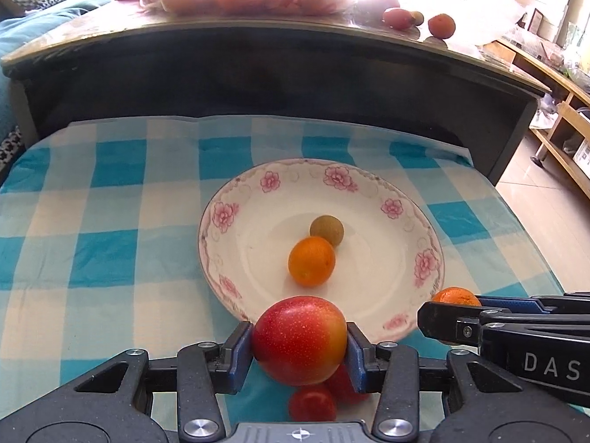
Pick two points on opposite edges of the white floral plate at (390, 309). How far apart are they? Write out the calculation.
Actual size ≈ 18.1 cm
Opposite edges: (199, 226), (444, 266)
Size in pixels = √((444 - 199)² + (266 - 226)²) = 248 px
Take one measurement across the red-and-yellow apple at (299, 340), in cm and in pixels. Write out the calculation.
Actual size ≈ 3.8 cm
Opposite edges: (299, 296), (299, 386)
Size in pixels = 386 - 296 = 90 px
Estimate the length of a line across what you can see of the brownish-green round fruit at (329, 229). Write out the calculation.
Actual size ≈ 2.6 cm
Opposite edges: (312, 221), (343, 236)
Size in pixels = √((343 - 312)² + (236 - 221)²) = 34 px
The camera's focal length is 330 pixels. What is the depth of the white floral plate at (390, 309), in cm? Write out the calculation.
Depth = focal length · actual size / size in pixels = 330 · 18.1 / 248 = 24.1 cm
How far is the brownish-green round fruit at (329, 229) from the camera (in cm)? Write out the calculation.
Depth = focal length · actual size / size in pixels = 330 · 2.6 / 34 = 25.2 cm
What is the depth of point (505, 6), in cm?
28.7
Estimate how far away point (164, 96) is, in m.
0.28
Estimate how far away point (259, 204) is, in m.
0.27
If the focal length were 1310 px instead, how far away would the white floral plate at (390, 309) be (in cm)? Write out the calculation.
Depth = focal length · actual size / size in pixels = 1310 · 18.1 / 248 = 95.6 cm
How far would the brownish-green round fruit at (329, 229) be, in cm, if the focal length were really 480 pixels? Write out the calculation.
Depth = focal length · actual size / size in pixels = 480 · 2.6 / 34 = 36.7 cm
